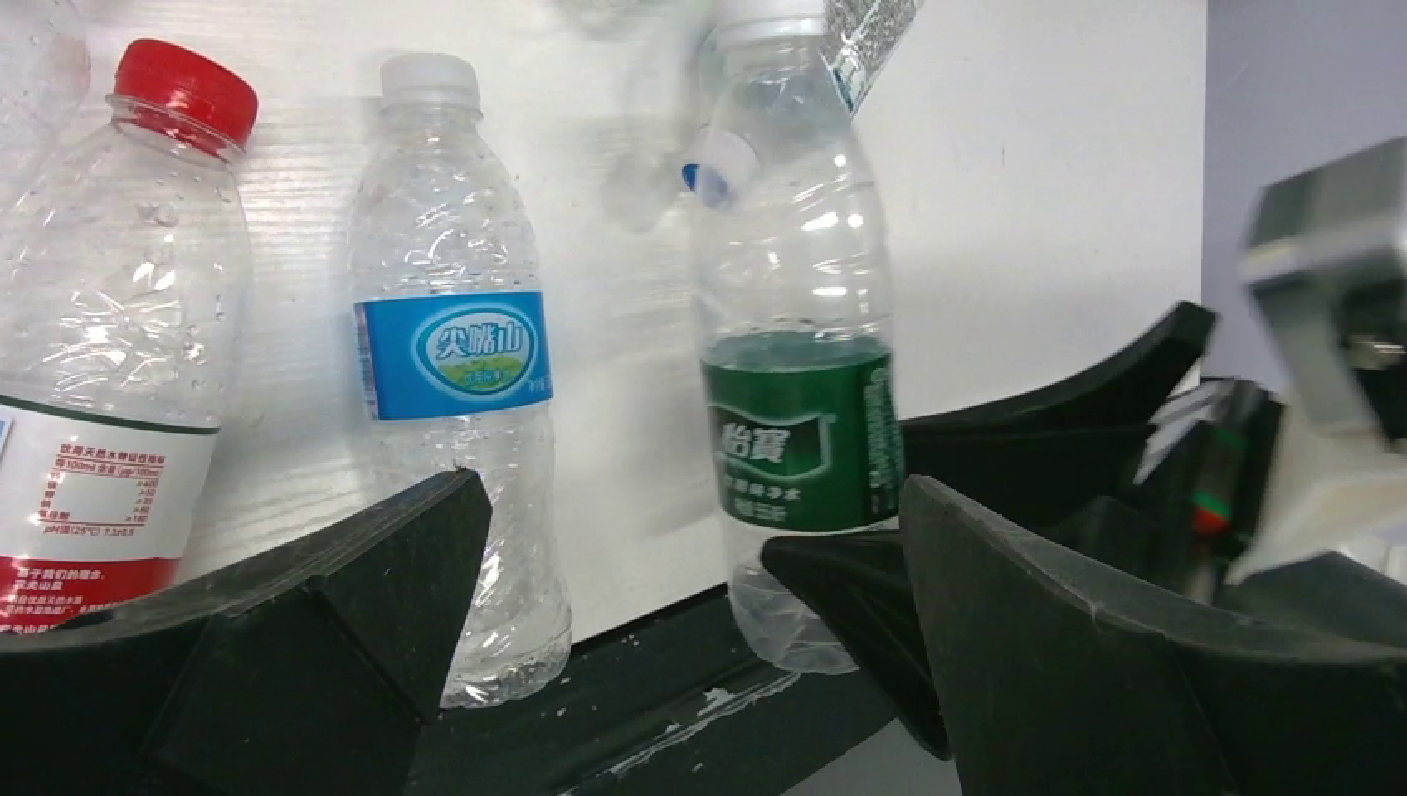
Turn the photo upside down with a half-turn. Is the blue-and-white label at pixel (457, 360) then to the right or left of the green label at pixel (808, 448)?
right
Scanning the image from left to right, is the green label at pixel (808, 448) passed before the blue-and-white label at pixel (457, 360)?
no
